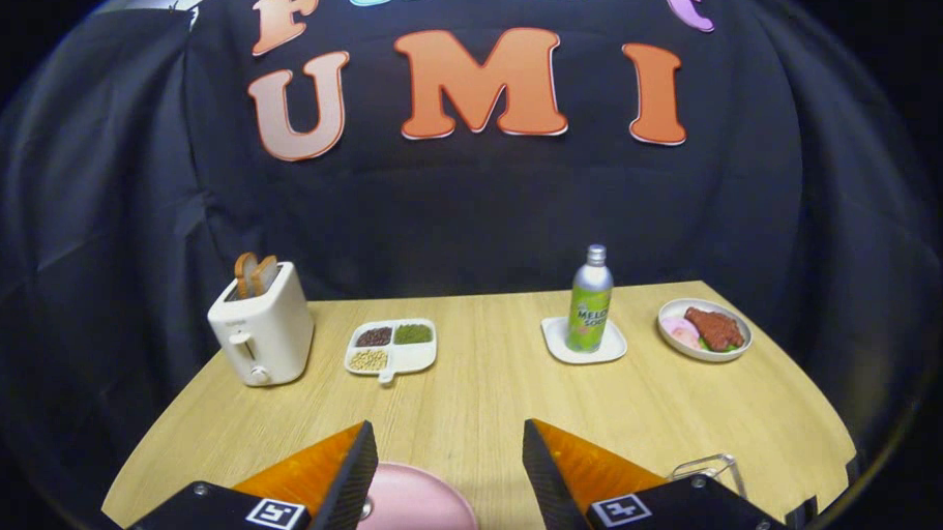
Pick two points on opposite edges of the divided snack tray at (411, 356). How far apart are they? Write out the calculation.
Actual size: about 16.3 cm
Edge pixels: (345, 354), (436, 348)
Size in the image = sqrt((436 - 345)^2 + (354 - 348)^2) = 91 px
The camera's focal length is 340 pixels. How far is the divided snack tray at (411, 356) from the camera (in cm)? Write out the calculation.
Depth = focal length * actual size / size in the image = 340 * 16.3 / 91 = 60.9 cm
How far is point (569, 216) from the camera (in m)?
0.72
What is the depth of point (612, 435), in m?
0.36
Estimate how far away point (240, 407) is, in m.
0.45
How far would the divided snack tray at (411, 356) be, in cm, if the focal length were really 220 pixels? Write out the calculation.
Depth = focal length * actual size / size in the image = 220 * 16.3 / 91 = 39.4 cm
